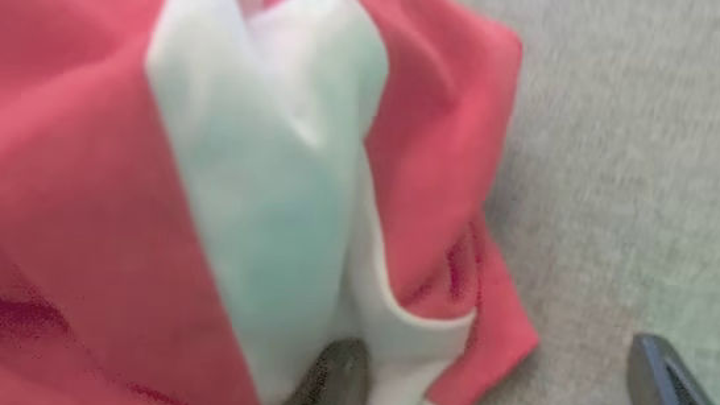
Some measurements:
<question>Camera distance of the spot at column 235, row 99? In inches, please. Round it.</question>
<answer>~3 inches</answer>
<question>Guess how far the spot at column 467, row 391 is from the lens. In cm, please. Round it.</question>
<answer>~10 centimeters</answer>
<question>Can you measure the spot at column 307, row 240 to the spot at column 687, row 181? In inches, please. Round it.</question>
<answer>~3 inches</answer>
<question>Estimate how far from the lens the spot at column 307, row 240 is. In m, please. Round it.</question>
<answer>~0.09 meters</answer>
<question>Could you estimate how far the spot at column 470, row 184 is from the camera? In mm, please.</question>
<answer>~103 millimeters</answer>
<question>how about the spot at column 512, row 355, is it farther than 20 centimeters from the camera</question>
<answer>nope</answer>
